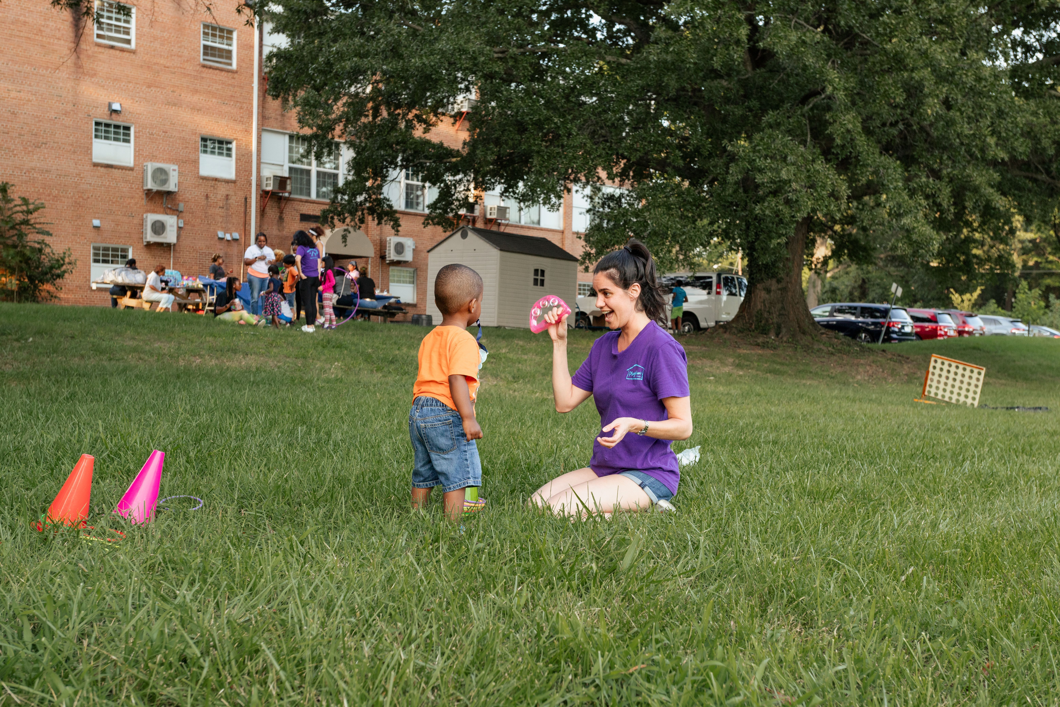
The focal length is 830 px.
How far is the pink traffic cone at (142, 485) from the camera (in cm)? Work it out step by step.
Edge pixels: (163, 452), (122, 516)
Real size ≈ 33.6 cm
Apparent size = √((163 − 122)² + (516 − 452)²) = 76 px
Distance from the camera = focal length × real size / apparent size = 830 × 33.6 / 76 = 366.9 cm
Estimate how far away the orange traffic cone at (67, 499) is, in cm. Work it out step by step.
Edge pixels: (89, 454), (39, 530)
Real size ≈ 39.1 cm
Apparent size = √((89 − 39)² + (530 − 454)²) = 91 px
Distance from the camera = focal length × real size / apparent size = 830 × 39.1 / 91 = 356.6 cm
